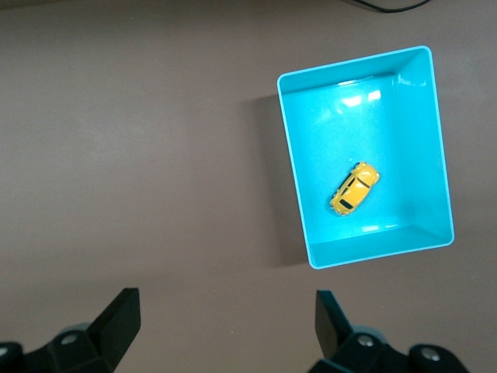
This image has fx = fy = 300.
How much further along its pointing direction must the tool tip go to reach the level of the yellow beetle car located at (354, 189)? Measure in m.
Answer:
About 0.389 m, forward only.
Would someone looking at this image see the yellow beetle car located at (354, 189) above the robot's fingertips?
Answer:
Yes.
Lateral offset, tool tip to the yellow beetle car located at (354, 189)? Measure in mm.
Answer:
Close to 205 mm to the right.
